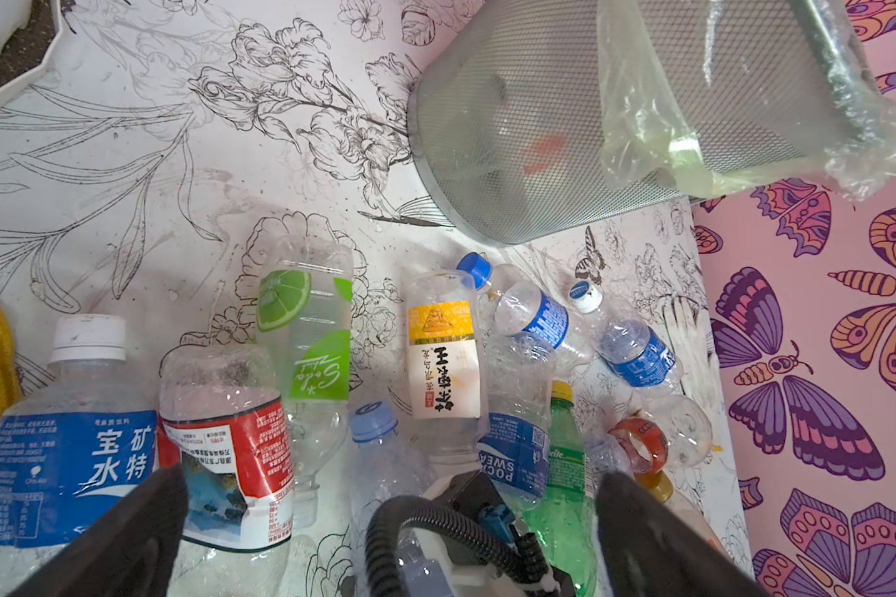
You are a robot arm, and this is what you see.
Advising a photographer using on-camera flash on two matching objects: which risks being overexposed, the yellow-label bottle seen at column 443, row 356 or the blue-label bottle seen at column 72, row 439?
A: the blue-label bottle
B: the yellow-label bottle

A

Would a stick that only spans the distance from the camera to the red-label bottle seen at column 228, row 447 be long enough to touch the green Sprite bottle seen at column 563, row 491 from the camera?
A: yes
B: no

B

Suppose wrapping paper unrolled sideways across the frame reached the red-label bottle seen at column 228, row 447 first and the yellow-label bottle seen at column 443, row 356 second. Which edge, right or left, did it start at?
A: left
B: right

A

Is the strip of image to the left of the lime-label bottle seen at column 308, row 336 wider than the strip to its right?
A: yes
B: no

B

Drawing a vertical line through the red-label bottle seen at column 228, row 447, how many of the blue-label bottle seen at column 72, row 439 and the red-label bottle seen at column 228, row 447 lie strictly to its right in the picture: none or one?
A: one
B: none

B

If a sheet slid horizontally across the camera's lens and covered the green Sprite bottle seen at column 563, row 491 before the lime-label bottle seen at column 308, row 336, which side did it come in from, right or left?
A: right
B: left

A

